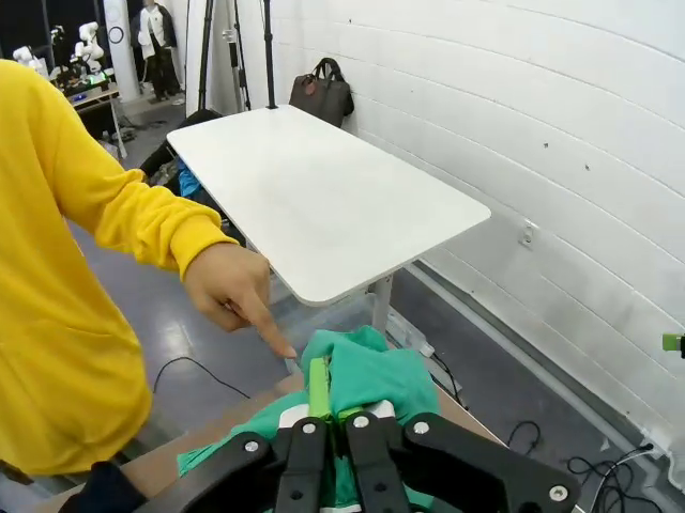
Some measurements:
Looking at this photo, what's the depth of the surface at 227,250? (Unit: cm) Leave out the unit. 40.9
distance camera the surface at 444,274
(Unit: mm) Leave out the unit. 1983
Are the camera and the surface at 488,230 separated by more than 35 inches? yes
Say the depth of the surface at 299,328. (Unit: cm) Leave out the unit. 165.9
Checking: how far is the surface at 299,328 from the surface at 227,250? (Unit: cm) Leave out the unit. 128.9
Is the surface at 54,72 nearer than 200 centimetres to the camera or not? no
